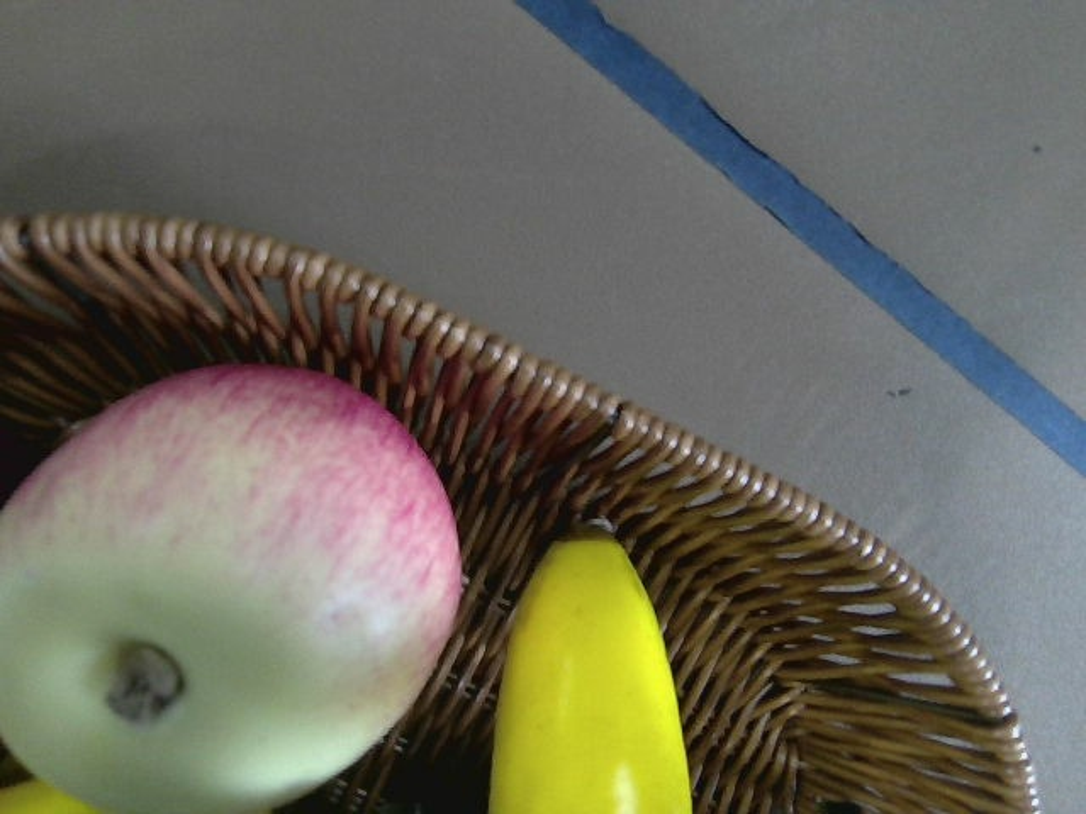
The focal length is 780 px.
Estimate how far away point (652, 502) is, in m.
0.17
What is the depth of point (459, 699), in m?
0.20
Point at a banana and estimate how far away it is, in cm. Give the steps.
Location: (586, 721)
Edges: (504, 671), (669, 671)
Apparent size = 669 - 504 = 165 px
Real size ~ 3.1 cm
Depth = focal length * real size / apparent size = 780 * 3.1 / 165 = 14.7 cm
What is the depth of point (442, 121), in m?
0.17
